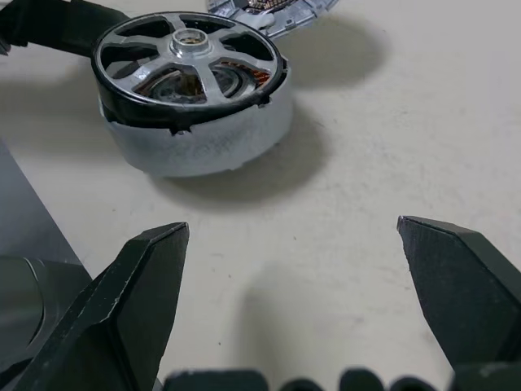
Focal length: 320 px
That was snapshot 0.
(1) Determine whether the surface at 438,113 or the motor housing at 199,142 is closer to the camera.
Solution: the motor housing at 199,142
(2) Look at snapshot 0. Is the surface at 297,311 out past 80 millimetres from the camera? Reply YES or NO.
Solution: YES
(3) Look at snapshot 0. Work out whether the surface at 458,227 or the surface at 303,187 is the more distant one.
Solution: the surface at 303,187
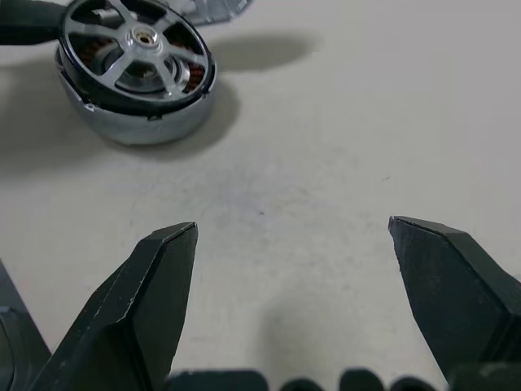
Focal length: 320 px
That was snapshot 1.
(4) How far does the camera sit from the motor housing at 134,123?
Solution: 173 millimetres
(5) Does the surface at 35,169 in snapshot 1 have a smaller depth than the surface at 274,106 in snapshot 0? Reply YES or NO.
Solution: NO
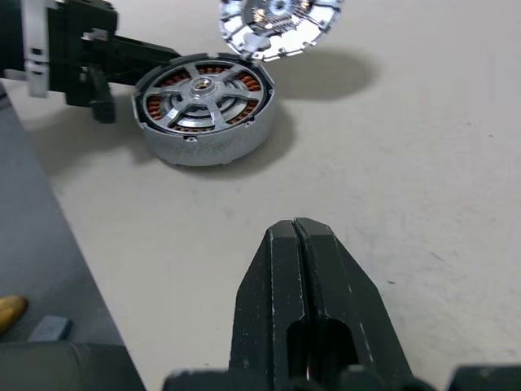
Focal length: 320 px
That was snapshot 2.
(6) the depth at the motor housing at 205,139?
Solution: 184 millimetres
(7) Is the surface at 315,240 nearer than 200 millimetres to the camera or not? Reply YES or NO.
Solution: YES
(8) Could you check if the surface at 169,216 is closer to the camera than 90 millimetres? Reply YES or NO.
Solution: NO
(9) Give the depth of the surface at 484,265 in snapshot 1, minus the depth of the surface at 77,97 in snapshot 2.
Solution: -136 millimetres
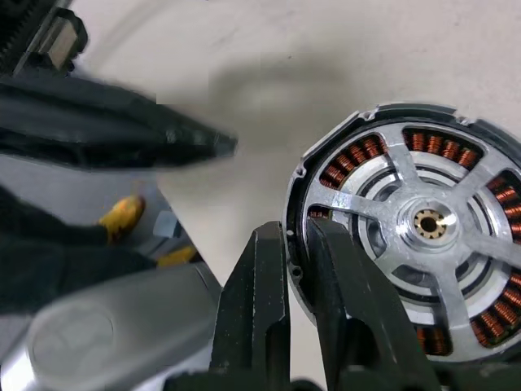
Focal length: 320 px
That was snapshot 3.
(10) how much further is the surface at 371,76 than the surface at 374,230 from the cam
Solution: 66 millimetres
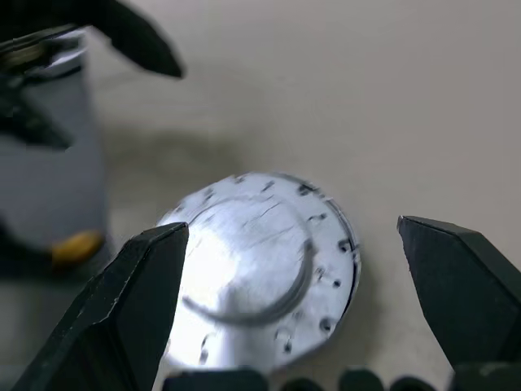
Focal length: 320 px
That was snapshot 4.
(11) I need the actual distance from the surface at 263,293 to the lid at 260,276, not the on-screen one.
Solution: 7 millimetres
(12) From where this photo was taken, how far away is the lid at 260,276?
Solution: 132 millimetres
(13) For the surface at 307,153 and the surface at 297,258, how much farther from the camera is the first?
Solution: 68 millimetres
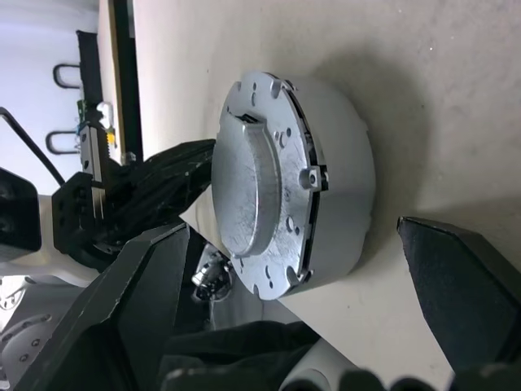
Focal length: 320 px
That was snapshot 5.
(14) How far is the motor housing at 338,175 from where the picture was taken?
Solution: 92 millimetres
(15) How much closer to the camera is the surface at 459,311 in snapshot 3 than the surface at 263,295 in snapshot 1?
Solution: 63 millimetres
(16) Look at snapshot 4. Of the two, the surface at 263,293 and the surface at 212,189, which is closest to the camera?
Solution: the surface at 263,293
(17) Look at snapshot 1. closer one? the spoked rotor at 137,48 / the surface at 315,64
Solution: the spoked rotor at 137,48
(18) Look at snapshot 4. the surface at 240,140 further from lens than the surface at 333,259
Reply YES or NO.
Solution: YES
